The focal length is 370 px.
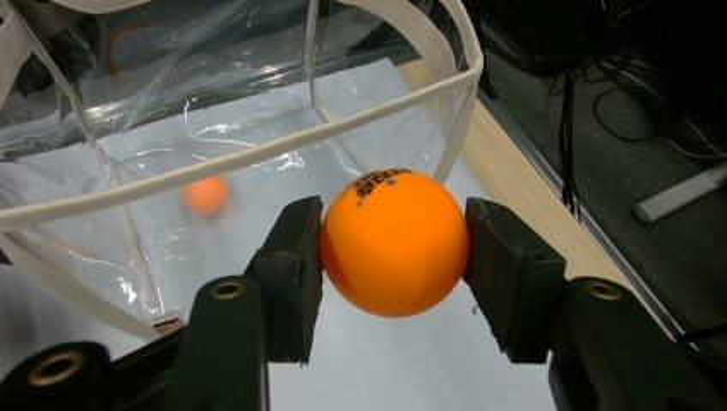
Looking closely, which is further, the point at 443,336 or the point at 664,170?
the point at 664,170

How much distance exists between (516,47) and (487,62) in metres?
0.151

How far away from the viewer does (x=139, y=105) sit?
345 mm

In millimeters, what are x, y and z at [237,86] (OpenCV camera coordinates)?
(-133, -128, 397)

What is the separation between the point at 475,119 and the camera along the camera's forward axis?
496mm

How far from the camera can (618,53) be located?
5.155 ft

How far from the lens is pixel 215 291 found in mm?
68

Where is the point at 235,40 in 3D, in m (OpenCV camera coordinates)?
(-0.107, -0.141, 0.314)

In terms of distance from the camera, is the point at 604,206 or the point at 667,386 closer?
the point at 667,386

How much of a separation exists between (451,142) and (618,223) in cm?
120.2

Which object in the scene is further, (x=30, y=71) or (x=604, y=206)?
(x=604, y=206)

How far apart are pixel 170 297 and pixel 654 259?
134.1cm

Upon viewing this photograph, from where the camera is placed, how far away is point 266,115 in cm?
42.9

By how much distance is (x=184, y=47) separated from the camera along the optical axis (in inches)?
11.45

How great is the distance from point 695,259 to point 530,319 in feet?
4.861

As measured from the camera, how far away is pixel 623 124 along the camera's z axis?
1.387 metres

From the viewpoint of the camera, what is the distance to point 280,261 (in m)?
0.070
